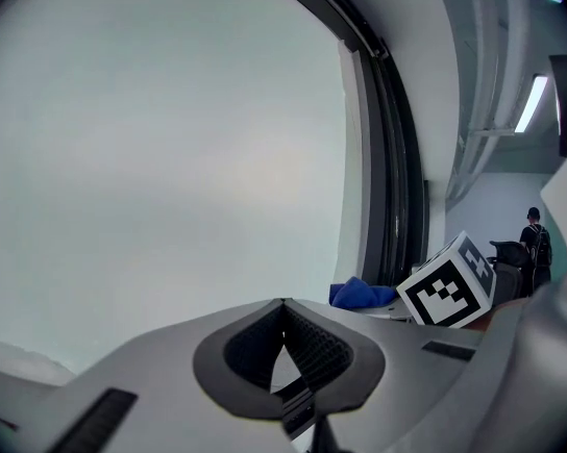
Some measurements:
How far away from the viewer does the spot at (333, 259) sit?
27.8 cm.
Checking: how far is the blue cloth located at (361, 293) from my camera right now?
20.6 cm.
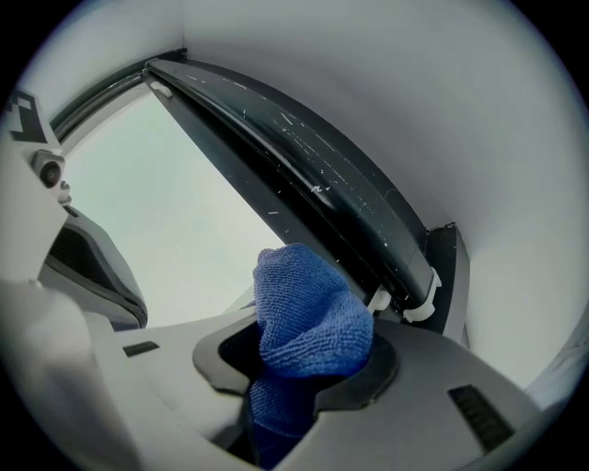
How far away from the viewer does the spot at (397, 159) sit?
13.1 cm.
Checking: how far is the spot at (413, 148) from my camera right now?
11.0 cm.
